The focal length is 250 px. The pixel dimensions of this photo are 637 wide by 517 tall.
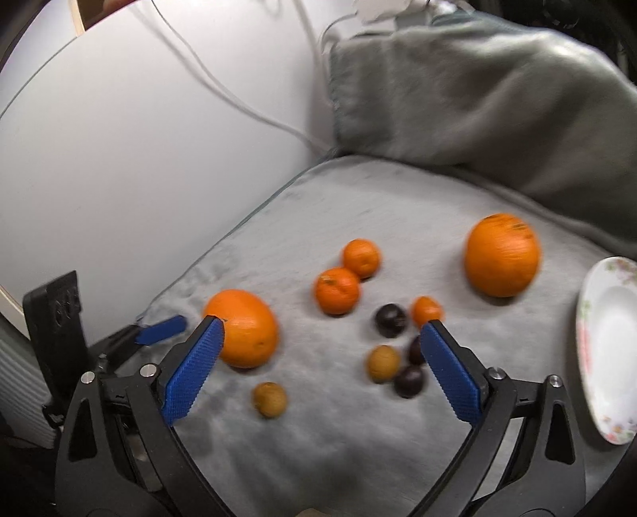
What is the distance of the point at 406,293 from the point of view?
0.203 metres

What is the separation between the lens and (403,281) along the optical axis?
213 mm

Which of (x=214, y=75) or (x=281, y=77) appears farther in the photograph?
(x=281, y=77)

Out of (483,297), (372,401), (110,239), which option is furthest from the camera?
(110,239)

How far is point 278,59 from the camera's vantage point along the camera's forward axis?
280 mm

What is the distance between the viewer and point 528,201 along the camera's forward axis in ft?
0.702

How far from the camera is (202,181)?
0.975 ft

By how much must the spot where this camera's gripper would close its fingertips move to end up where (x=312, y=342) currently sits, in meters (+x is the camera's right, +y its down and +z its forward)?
(-0.007, 0.041, 0.067)

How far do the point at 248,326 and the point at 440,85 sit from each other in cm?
31.0

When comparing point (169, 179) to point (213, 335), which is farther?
point (169, 179)

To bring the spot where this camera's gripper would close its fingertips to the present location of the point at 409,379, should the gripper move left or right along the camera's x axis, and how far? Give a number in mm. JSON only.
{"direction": "right", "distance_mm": 59}

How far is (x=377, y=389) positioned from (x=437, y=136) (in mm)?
281

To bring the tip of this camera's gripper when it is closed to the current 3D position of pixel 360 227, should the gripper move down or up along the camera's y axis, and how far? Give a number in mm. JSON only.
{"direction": "up", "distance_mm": 63}

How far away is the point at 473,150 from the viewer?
0.230 metres

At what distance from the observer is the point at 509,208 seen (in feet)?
0.733

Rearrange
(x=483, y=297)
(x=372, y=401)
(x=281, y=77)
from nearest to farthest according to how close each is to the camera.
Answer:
(x=372, y=401) → (x=483, y=297) → (x=281, y=77)

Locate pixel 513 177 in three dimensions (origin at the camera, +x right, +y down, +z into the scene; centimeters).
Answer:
(23.8, -9.0, 22.2)

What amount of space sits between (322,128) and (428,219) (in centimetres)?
25.5

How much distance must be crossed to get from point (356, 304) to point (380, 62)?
30.2cm

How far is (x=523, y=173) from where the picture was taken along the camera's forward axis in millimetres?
207

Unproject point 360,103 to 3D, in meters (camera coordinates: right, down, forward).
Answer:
(0.057, -0.212, 0.302)

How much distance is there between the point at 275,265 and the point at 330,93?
0.854ft

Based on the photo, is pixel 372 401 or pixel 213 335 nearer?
pixel 213 335

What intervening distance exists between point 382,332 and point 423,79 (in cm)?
28.0

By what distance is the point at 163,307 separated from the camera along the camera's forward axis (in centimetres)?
27.7

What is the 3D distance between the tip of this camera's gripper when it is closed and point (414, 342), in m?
0.078

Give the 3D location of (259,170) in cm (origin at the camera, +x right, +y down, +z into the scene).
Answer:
(-9.2, -12.3, 35.1)
